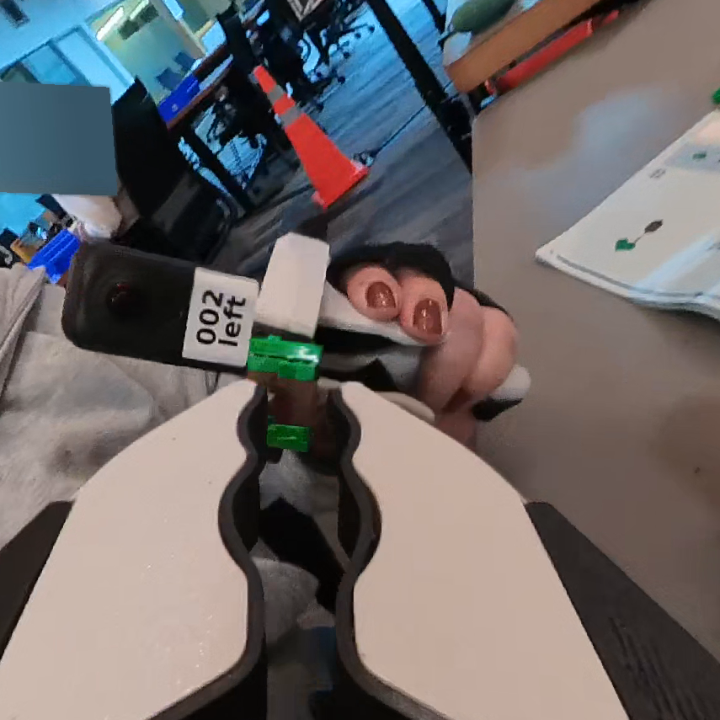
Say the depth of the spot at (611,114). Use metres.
Around 0.519 metres.

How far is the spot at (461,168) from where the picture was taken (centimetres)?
Around 277.1 centimetres.

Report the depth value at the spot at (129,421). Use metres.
Around 0.330 metres.

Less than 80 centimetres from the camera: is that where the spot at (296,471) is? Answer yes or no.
Yes.

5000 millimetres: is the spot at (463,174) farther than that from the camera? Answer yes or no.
No.

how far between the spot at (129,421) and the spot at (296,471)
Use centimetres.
Around 10.3 centimetres.

